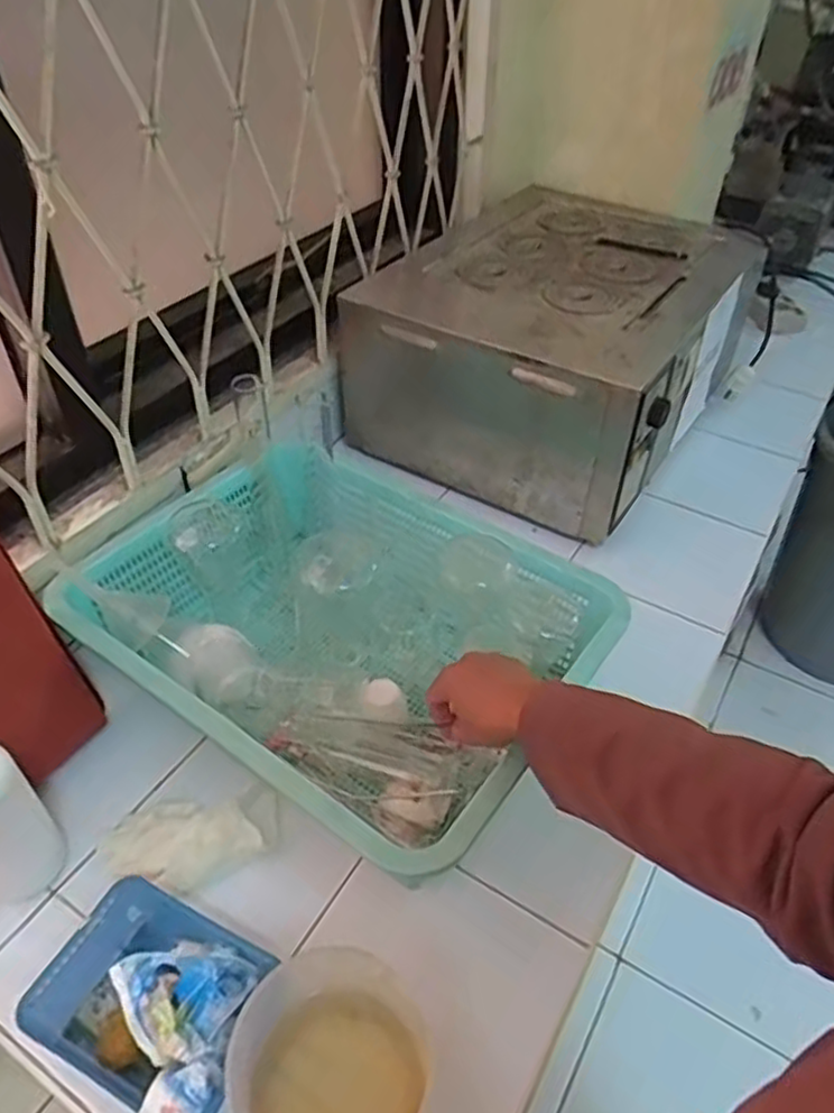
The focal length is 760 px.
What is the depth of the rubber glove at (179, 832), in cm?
65.3
